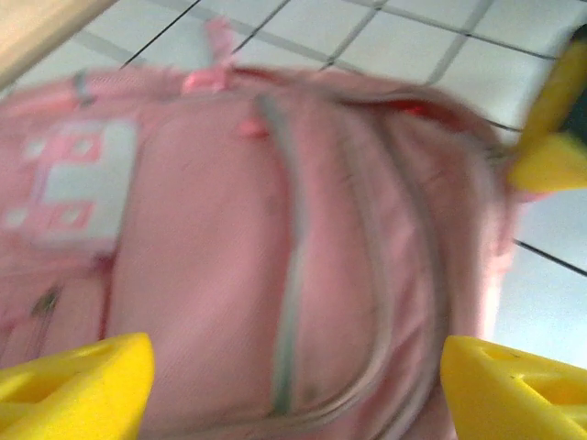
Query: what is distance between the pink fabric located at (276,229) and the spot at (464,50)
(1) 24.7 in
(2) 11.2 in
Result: 2
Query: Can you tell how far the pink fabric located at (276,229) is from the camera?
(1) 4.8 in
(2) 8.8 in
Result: 2
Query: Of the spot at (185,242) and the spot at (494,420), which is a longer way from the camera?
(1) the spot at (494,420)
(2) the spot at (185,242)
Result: 2
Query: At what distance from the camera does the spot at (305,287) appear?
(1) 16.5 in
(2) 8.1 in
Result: 2
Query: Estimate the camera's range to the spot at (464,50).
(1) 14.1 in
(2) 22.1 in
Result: 1
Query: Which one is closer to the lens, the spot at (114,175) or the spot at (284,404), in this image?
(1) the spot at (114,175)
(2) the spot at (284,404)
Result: 2
